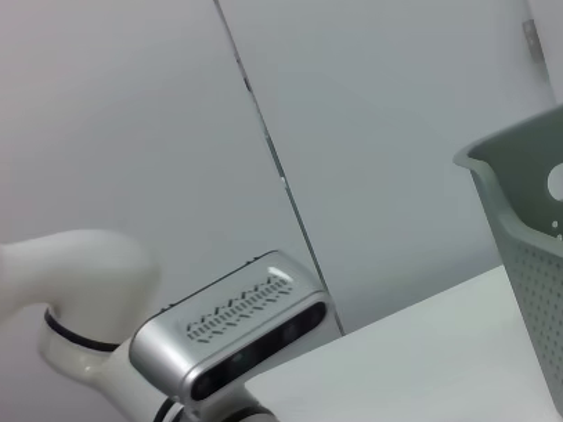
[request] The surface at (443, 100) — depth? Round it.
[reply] The camera is separated from the surface at (443, 100) by 35 inches.
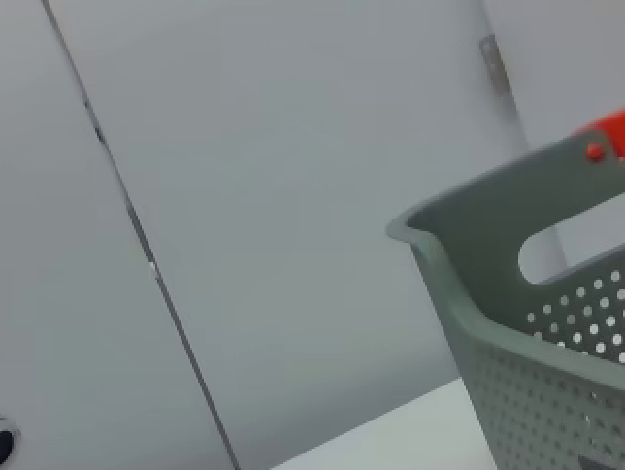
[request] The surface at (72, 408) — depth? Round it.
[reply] The camera is separated from the surface at (72, 408) by 36 inches.
